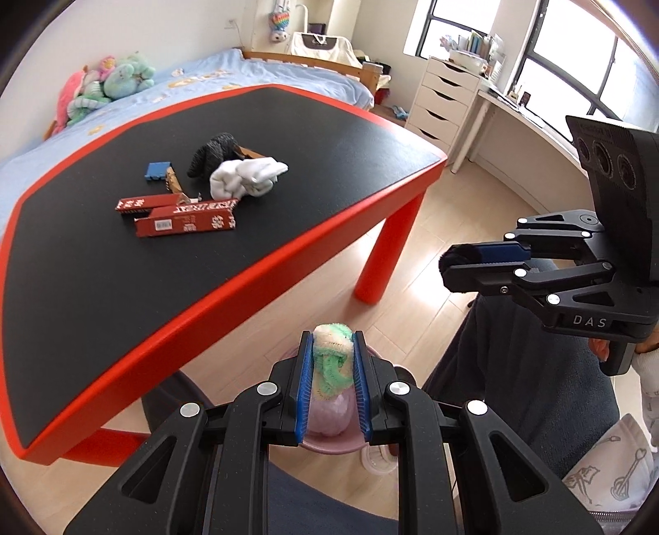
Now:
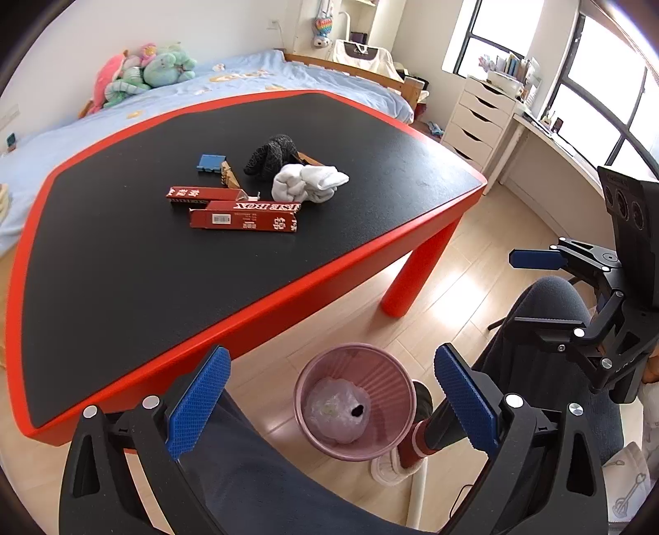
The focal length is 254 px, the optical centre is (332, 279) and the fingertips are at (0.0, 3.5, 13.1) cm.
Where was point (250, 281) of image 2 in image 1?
[190, 282]
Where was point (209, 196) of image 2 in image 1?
[152, 204]
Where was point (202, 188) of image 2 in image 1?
[147, 197]
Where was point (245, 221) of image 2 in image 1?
[185, 224]
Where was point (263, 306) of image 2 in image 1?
[202, 305]
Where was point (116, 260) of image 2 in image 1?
[75, 276]
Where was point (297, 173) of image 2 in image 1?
[233, 168]
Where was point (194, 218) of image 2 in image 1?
[139, 227]
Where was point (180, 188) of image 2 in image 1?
[127, 200]
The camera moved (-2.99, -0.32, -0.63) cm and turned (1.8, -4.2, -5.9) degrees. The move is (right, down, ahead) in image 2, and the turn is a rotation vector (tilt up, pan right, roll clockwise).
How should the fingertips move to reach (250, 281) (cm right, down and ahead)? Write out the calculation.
Match in image 1: (190, 282)
Lens distortion: too large to triangulate
Depth: about 17.2 cm
Right of the camera: about -5.8 cm
Down from the camera: about 0.2 cm
Offset = (right, down, depth) - fingertips = (-5.8, 0.2, 17.2) - (0.0, 3.5, 13.1) = (-5.8, -3.3, 4.1) cm
Between the fingers? no
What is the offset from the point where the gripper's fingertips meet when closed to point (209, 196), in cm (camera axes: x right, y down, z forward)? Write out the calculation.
Match in image 1: (152, 204)
Lens distortion: too large to triangulate
Depth: about 19.9 cm
Right of the camera: about -11.0 cm
Down from the camera: about -7.3 cm
Offset = (right, down, depth) - fingertips = (-11.0, -7.3, 19.9) - (0.0, 3.5, 13.1) = (-11.0, -10.8, 6.8) cm
Between the fingers? no
